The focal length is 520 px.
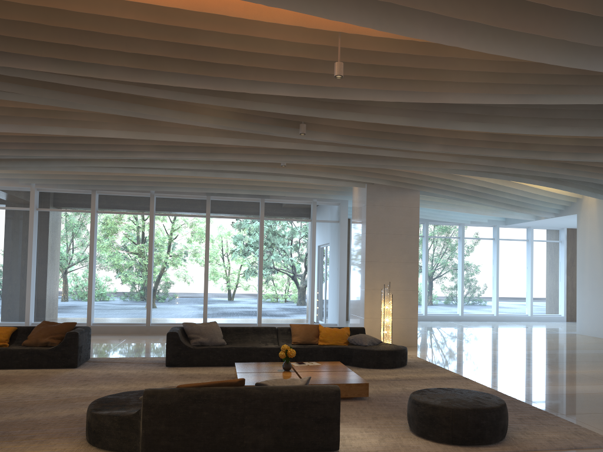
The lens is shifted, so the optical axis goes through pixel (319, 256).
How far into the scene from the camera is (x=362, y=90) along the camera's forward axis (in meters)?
5.76

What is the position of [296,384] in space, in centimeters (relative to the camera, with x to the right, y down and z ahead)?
(-21, 117, 475)

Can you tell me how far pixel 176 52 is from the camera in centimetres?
513

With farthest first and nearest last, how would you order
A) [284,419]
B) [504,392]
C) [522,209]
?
[522,209] → [504,392] → [284,419]

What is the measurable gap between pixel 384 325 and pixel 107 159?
20.4 feet

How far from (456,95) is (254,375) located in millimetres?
4224

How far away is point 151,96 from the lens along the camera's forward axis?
6.34 meters

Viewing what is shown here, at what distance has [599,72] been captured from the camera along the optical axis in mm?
5536

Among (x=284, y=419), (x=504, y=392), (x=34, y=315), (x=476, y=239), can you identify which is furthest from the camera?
(x=476, y=239)

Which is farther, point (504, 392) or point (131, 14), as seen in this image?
point (504, 392)

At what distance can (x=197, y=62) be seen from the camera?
533cm

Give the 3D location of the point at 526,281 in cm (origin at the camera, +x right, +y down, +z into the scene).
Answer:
(769, 95, 1945)

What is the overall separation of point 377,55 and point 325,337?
531 cm

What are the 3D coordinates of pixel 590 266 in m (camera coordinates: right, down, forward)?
(7.63, 0.30, 14.72)

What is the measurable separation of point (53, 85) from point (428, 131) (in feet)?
16.4

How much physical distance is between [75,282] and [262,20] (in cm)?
1009

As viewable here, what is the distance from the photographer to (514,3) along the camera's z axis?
13.9 ft

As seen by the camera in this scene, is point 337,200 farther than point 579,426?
Yes

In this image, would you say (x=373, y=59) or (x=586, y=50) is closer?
(x=586, y=50)

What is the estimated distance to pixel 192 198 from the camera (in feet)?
43.9

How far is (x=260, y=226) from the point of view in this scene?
13.5m

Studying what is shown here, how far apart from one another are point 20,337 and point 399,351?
20.7 feet

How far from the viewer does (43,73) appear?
17.6ft
